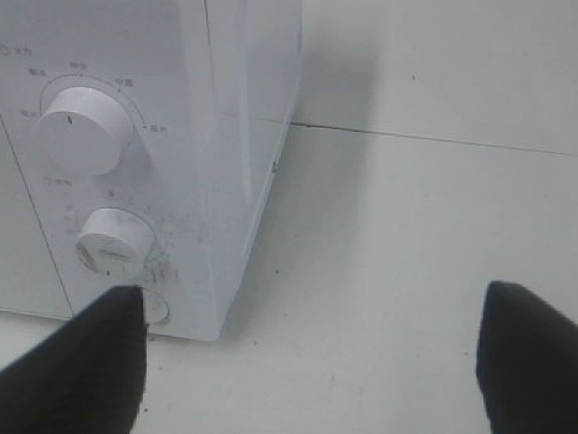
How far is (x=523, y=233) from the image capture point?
0.485 m

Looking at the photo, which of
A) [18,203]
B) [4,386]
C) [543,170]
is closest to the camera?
[4,386]

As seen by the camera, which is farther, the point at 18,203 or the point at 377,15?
the point at 377,15

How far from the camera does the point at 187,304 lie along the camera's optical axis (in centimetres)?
37.3

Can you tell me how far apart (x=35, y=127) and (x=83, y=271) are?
0.342 ft

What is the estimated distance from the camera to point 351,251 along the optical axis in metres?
0.471

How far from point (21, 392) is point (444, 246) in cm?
42.1

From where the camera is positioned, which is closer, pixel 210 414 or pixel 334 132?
pixel 210 414

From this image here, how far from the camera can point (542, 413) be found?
0.096 meters

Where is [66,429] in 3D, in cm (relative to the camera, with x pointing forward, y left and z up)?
(8.8, 3.0, -2.8)

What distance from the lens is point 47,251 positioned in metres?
0.361

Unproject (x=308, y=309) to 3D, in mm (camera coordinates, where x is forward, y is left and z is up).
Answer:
(435, -14, -63)

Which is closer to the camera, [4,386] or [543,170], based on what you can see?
[4,386]

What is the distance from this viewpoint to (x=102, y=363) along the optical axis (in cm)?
10.0

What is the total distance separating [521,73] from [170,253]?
0.463 m

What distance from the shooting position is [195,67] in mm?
267

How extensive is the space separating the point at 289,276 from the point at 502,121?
0.276 meters

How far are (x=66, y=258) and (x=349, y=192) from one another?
23.9 centimetres

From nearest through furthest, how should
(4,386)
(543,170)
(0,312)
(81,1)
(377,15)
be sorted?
(4,386) < (81,1) < (0,312) < (543,170) < (377,15)

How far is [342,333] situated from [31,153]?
0.738 feet

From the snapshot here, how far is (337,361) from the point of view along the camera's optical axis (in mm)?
407

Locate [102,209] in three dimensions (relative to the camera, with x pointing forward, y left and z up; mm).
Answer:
(325, 96, 4)

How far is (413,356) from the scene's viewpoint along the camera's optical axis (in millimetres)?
408
